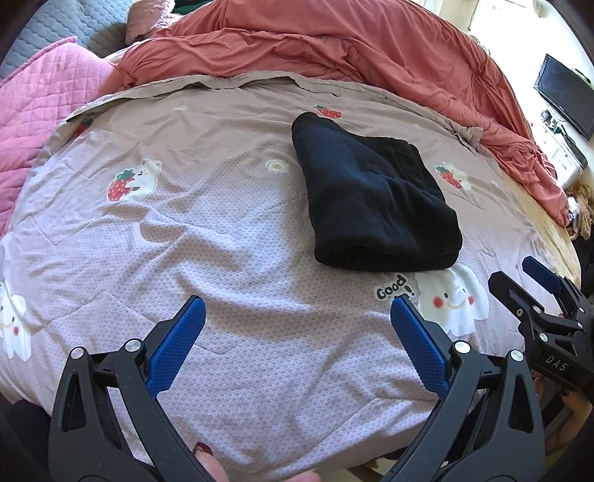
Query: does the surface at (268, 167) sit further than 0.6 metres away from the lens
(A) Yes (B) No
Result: B
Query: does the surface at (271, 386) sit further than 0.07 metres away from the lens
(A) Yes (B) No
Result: A
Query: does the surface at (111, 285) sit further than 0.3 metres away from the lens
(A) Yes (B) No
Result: B
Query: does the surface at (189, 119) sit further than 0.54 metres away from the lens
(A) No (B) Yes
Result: A
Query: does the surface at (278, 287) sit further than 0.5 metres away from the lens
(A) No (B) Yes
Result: A
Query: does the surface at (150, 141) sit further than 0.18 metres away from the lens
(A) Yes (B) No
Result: A
